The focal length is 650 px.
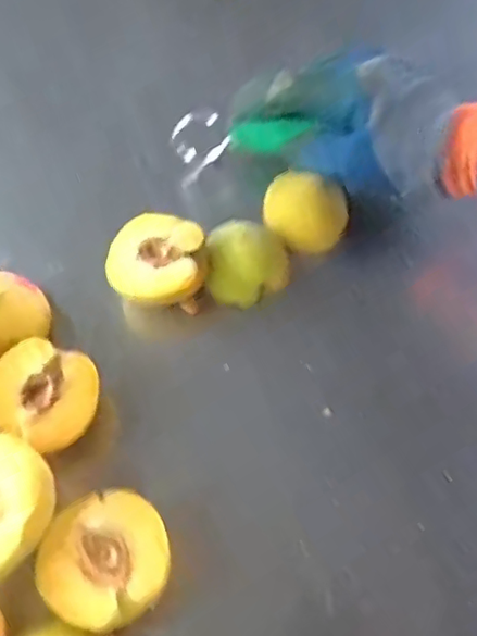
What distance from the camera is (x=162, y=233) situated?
1.269 ft

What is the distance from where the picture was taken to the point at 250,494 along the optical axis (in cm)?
34.8

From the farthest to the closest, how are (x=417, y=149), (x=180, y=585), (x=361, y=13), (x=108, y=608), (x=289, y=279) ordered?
(x=361, y=13)
(x=289, y=279)
(x=417, y=149)
(x=180, y=585)
(x=108, y=608)

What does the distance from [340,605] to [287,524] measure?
4.8 centimetres

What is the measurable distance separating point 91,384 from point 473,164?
0.233m

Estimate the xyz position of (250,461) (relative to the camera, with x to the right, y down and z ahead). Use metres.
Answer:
(0.007, 0.079, 0.356)

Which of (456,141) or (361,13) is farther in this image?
(361,13)

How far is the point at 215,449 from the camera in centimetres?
36.0

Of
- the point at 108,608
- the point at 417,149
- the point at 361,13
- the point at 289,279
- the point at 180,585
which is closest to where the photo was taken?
the point at 108,608

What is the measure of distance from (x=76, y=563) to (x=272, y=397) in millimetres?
137

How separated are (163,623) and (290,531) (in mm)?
79

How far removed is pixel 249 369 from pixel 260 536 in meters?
0.094

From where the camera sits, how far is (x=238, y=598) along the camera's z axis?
1.061ft

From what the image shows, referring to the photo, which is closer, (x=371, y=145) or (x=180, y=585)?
(x=180, y=585)

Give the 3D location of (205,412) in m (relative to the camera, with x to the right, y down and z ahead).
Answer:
(-0.019, 0.054, 0.369)

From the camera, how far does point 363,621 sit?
0.312 metres

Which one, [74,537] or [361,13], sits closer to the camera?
[74,537]

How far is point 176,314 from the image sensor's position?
1.284ft

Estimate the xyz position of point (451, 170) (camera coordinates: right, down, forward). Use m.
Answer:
(0.116, -0.080, 0.359)

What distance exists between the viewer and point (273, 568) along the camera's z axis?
1.083 feet

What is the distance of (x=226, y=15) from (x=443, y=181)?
0.340 metres

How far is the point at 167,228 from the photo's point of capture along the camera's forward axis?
387 mm

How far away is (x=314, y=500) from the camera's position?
0.346m
